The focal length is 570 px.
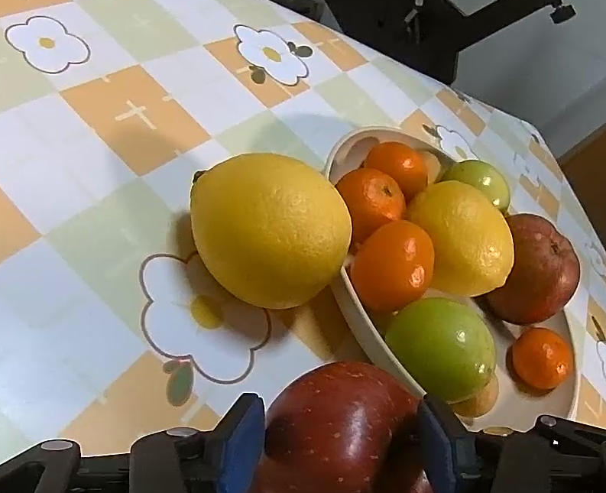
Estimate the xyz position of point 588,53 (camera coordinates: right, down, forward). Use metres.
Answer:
(0.715, -0.500, 1.265)

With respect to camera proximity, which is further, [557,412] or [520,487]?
[557,412]

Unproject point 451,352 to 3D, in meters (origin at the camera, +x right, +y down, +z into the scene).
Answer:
(0.059, 0.042, 0.221)

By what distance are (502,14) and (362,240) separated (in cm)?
100.9

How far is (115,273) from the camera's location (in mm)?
200

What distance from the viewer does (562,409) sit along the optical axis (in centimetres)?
29.0

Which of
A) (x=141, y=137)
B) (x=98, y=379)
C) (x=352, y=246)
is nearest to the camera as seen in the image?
(x=98, y=379)

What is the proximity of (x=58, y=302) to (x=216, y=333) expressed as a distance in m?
0.06

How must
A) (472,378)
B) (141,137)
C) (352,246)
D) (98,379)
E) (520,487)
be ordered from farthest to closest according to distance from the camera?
1. (352,246)
2. (141,137)
3. (472,378)
4. (98,379)
5. (520,487)

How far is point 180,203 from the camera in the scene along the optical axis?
237 mm

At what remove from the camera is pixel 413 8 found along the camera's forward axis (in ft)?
3.49

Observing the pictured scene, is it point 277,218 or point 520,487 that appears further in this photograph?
point 277,218

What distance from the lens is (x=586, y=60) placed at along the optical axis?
127.6 cm

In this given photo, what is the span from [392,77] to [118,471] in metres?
0.42

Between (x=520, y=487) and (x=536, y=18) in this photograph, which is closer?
(x=520, y=487)

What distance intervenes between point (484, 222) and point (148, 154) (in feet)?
0.53

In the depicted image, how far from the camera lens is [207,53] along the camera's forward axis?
0.31 metres

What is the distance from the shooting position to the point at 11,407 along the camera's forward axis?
150 millimetres

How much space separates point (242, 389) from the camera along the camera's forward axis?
0.20 metres

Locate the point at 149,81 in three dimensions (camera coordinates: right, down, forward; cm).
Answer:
(-7.6, -8.2, 26.8)

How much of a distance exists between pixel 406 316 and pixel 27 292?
0.483 feet

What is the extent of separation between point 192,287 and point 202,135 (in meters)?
0.09

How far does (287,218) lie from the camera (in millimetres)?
196
